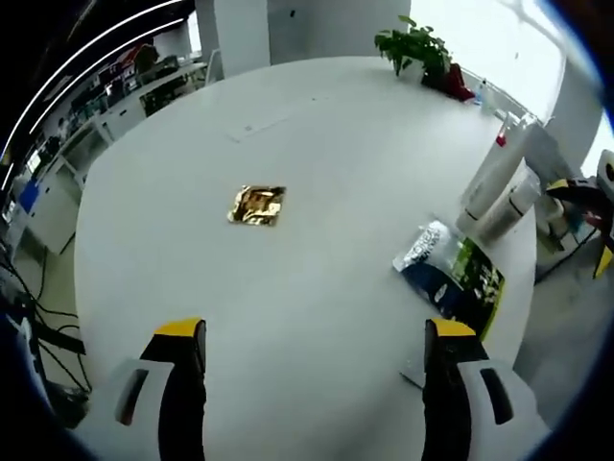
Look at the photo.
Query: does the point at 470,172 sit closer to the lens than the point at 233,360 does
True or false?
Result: False.
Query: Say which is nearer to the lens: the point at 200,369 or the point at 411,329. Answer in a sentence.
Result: The point at 200,369 and the point at 411,329 differ in depth, and the closer of them is the point at 200,369.
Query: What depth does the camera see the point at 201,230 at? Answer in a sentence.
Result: Relative to the camera, the point at 201,230 sits at a depth of 23.1 cm.
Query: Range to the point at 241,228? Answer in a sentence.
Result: The point at 241,228 has a depth from the camera of 23.2 cm.
